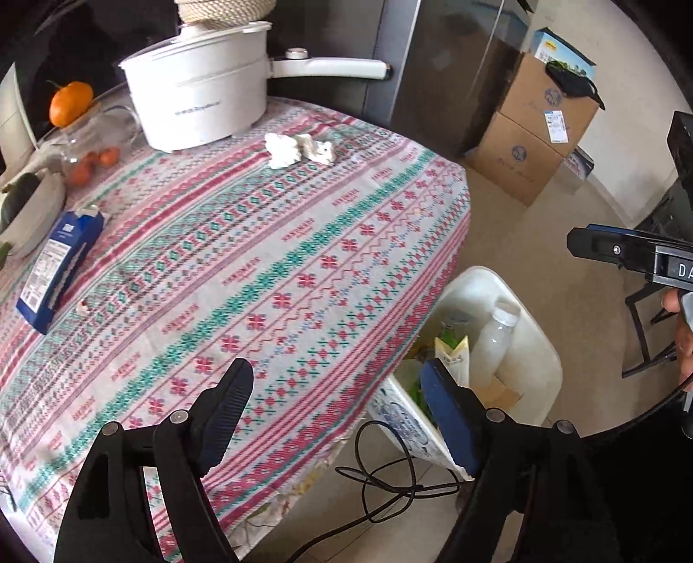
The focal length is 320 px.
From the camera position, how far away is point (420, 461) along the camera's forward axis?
1.482 feet

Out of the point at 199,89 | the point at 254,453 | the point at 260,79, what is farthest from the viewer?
the point at 260,79

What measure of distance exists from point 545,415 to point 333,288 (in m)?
0.318

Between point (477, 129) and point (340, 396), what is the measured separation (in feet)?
3.913

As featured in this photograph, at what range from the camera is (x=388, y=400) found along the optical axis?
31.8 centimetres

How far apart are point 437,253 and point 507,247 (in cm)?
68.9

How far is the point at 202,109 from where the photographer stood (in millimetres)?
260

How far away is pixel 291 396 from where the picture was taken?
0.188 m

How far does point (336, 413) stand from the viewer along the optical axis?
0.193 metres

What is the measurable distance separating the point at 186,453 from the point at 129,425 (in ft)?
0.595

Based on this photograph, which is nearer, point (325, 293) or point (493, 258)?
point (325, 293)

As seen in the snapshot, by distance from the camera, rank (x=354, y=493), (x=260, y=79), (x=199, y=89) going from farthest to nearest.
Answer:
(x=354, y=493) > (x=260, y=79) > (x=199, y=89)

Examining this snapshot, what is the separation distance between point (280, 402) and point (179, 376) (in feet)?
0.282

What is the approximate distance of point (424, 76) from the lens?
401mm

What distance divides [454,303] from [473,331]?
6.2 cm

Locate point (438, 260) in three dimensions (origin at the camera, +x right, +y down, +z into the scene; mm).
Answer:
(105, -34, 271)

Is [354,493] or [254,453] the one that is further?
[354,493]

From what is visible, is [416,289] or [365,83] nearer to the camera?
[416,289]

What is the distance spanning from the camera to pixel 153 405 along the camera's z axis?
16.6cm

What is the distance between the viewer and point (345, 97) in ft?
1.580

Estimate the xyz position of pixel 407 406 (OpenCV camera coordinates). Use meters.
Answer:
(0.067, 0.112, 0.243)

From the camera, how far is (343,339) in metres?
0.215

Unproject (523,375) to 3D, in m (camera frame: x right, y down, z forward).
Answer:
(0.296, 0.133, 0.344)
